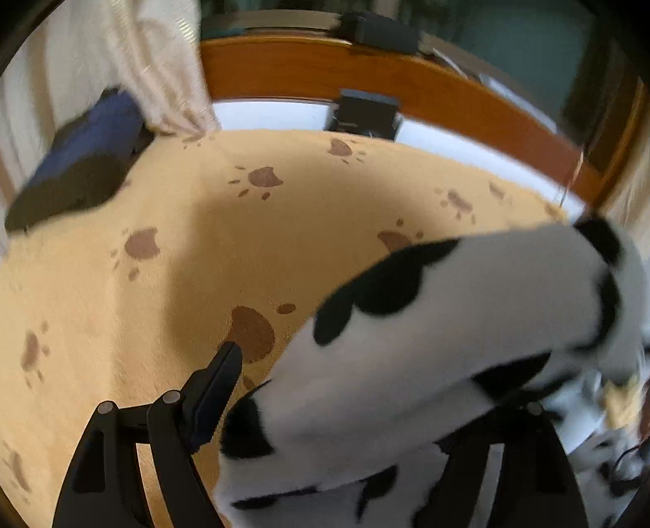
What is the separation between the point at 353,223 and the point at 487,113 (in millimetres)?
371

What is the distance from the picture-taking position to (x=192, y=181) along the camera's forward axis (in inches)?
10.55

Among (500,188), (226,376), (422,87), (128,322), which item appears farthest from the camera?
(500,188)

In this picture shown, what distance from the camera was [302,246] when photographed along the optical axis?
0.229 metres

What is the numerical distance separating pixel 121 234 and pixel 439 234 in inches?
13.94

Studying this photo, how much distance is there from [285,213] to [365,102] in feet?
0.791

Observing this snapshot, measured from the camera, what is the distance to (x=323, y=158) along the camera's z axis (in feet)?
1.078

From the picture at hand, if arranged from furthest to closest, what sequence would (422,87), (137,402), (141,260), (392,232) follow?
(422,87) > (392,232) > (141,260) > (137,402)

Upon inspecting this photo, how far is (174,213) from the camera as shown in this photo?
232 millimetres

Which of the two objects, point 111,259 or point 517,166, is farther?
point 517,166

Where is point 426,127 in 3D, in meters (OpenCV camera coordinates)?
(0.183, -0.246, 0.380)

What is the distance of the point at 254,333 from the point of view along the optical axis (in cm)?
17.3

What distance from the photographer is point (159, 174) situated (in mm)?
272

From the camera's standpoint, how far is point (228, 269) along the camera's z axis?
202 millimetres

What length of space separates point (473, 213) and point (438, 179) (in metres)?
0.077

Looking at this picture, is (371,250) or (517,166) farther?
(517,166)

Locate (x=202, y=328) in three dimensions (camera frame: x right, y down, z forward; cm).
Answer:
(-9.1, 4.7, 16.7)

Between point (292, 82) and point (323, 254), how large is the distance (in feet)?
0.981

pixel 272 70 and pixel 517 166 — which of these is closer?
pixel 272 70

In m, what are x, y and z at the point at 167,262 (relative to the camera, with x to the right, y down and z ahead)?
(-0.141, -0.003, 0.196)

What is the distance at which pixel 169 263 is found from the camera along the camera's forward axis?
0.195 meters

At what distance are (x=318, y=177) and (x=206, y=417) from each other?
28.2cm

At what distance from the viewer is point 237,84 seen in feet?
1.033
